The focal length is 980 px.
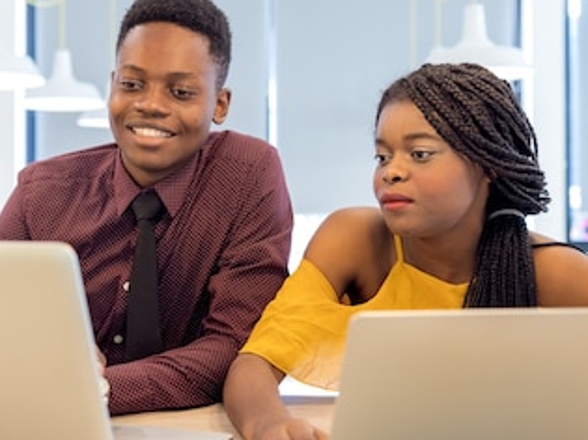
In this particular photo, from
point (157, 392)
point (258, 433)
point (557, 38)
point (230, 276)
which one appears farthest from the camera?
point (557, 38)

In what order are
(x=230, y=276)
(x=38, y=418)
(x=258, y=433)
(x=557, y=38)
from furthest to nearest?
(x=557, y=38)
(x=230, y=276)
(x=258, y=433)
(x=38, y=418)

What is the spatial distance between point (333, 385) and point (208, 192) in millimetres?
477

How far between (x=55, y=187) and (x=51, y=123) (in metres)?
4.73

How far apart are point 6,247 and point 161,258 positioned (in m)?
1.01

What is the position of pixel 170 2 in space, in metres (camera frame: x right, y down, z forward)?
(-0.24, -0.42, 1.86)

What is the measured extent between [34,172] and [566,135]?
16.2 feet

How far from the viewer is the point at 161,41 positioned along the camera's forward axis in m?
1.80

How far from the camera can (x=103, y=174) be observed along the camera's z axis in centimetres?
194

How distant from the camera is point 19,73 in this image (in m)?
3.65

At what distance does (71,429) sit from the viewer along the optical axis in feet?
2.91

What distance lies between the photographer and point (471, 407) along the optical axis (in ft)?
3.14

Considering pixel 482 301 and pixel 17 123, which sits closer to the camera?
pixel 482 301

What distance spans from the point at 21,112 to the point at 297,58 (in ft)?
6.11

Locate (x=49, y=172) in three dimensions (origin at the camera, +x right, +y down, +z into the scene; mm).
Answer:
(-494, -96, 1952)

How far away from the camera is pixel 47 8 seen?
6.54 m

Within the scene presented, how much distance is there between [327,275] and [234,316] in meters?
0.18

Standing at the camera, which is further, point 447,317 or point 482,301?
point 482,301

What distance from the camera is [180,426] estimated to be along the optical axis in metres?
1.37

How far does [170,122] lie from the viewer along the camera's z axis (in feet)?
5.90

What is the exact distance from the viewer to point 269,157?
1936 mm

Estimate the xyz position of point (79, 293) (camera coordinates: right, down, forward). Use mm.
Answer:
(-183, 63, 826)

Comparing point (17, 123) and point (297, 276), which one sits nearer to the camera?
point (297, 276)
